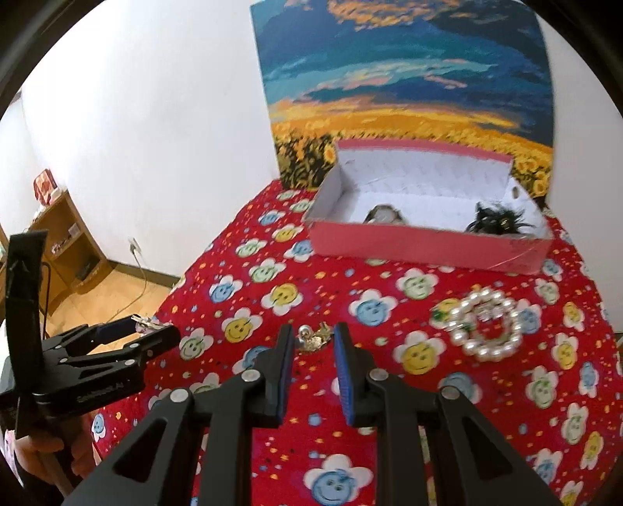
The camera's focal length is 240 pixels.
How far are pixel (344, 234) and pixel (403, 248) from each other in centimeters? Just the number.
Answer:
6.2
What's the distance from my viewpoint to pixel (403, 248) in centimeters? Just the number.
Answer:
22.5
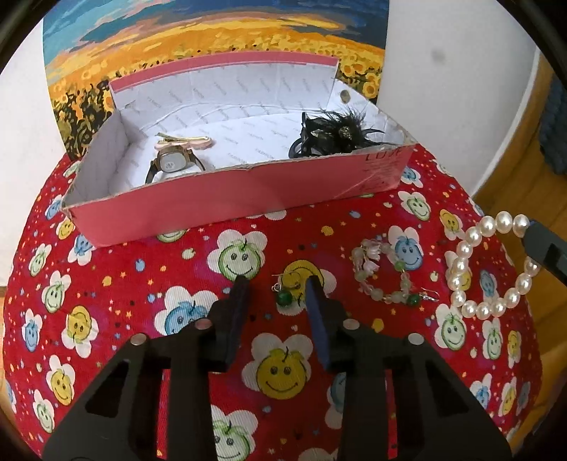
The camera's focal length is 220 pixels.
How far are pixel (388, 255) and pixel (250, 377) from each other in centimeters? Just the number.
Answer:
12.2
What's the distance from my viewpoint to pixel (110, 156) in centimeters? Just the number.
Answer:
17.4
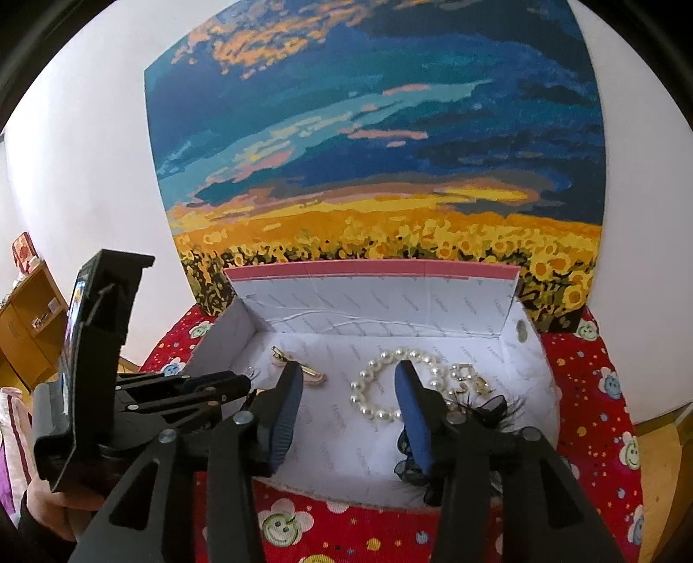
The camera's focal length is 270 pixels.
How far are pixel (191, 361) and pixel (428, 158) from each other in centimeters? Just the number.
Answer:
27.1
What's the distance from my viewpoint to pixel (393, 101) in centimeters? Just the number.
Answer:
16.3
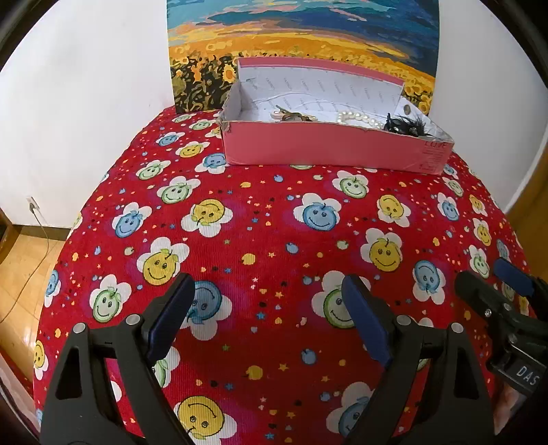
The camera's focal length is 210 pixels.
How far are pixel (116, 219) and pixel (291, 362) from each other in centimeters? Just the number.
Answer:
18.5
What's the distance from my viewpoint to pixel (371, 382) in centimeters? Just the number.
Answer:
8.2
